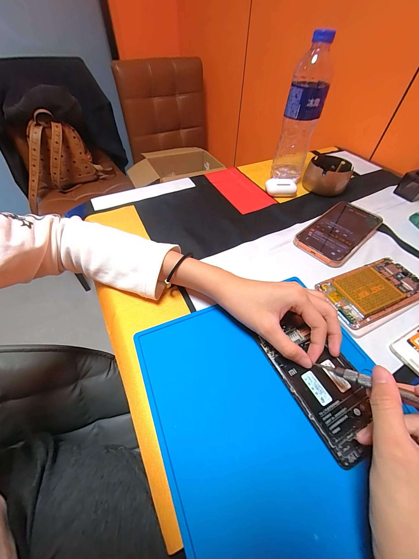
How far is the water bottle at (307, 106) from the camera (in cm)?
42.6
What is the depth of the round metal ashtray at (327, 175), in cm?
47.4
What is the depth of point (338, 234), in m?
0.374
